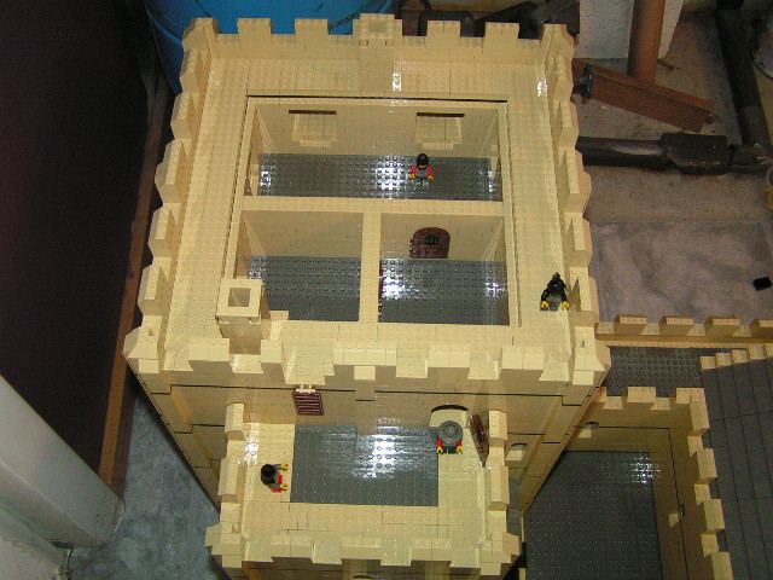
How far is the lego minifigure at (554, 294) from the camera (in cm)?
69.9
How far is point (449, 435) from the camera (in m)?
0.729
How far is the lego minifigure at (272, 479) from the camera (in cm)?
72.5
